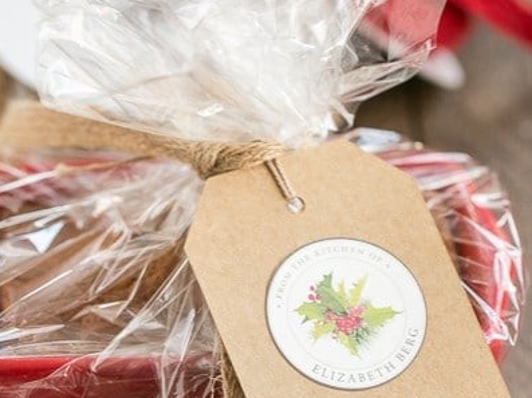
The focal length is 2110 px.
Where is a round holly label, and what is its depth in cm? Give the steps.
Location: (346, 314)
Endpoints: (272, 276), (420, 350)
Span in pixels = sqrt((420 - 272)^2 + (350 - 276)^2) = 165 px
True span: about 4.5 cm
Depth = focal length * true span / span in pixels = 2110 * 4.5 / 165 = 57.5 cm
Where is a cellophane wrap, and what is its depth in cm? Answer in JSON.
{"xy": [207, 70], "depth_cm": 59.3}
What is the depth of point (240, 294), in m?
0.578
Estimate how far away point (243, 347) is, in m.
0.572
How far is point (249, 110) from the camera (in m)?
0.596
